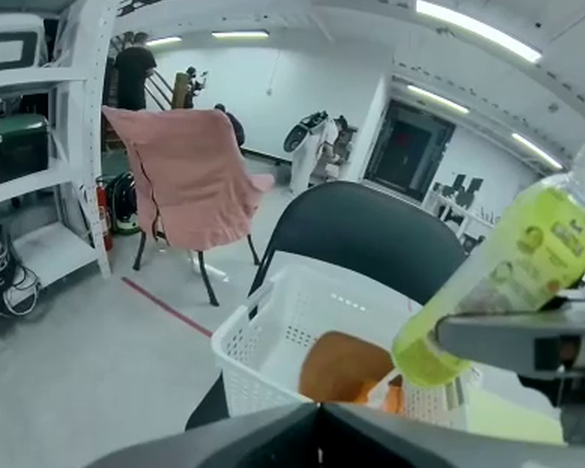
How far is the bottle at <513, 267> located from the point at <439, 200> (m)? -> 5.55 metres.
What is the Euclidean distance between the point at <465, 388> and the point at <205, 101> (m)? -> 5.75 metres.
Estimate the camera's range to the point at <453, 152>. Measure in m. -> 4.82 metres.
i need the depth for the bottle at <513, 267>
Measure in m. -> 0.10 metres.
